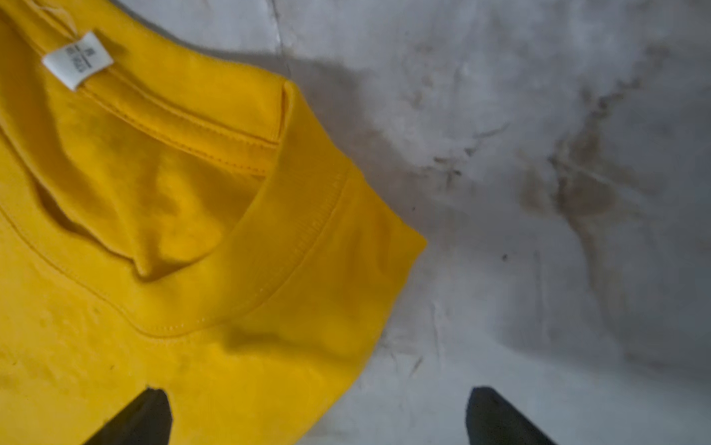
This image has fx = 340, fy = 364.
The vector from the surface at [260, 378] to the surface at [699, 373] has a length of 138 millimeters.
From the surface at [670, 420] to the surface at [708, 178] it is 73 millimeters.
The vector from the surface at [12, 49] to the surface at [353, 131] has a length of 112 millimeters.
